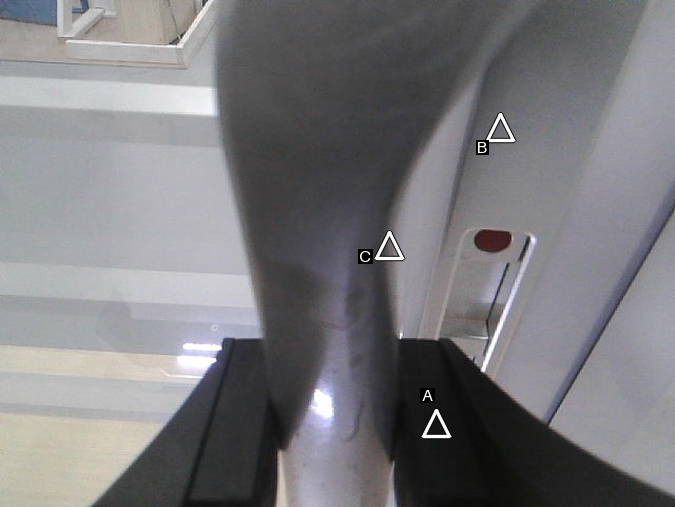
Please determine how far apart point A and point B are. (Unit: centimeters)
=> About 11.0 centimeters.
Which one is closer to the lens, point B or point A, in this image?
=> Point A.
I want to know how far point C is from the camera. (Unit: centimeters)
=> About 6.4 centimeters.
